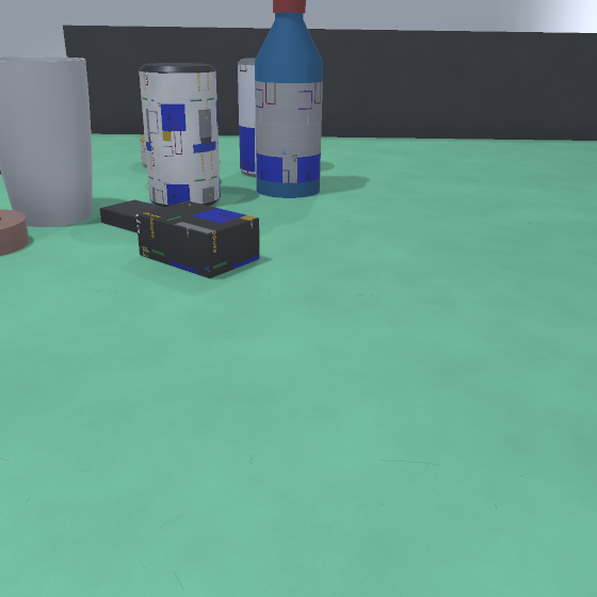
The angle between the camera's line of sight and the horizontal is 23 deg.
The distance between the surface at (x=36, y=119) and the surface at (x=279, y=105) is 213 mm.
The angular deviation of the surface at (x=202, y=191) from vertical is 0 deg.
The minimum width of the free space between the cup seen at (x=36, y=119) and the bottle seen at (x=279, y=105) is 155 mm.
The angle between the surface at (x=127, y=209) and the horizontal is 1 deg.
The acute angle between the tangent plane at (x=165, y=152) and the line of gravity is 0 deg.
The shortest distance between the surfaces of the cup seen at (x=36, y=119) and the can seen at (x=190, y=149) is 45 mm.
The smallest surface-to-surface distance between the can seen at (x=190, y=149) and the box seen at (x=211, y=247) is 85 mm.
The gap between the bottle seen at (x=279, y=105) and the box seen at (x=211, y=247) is 149 mm.
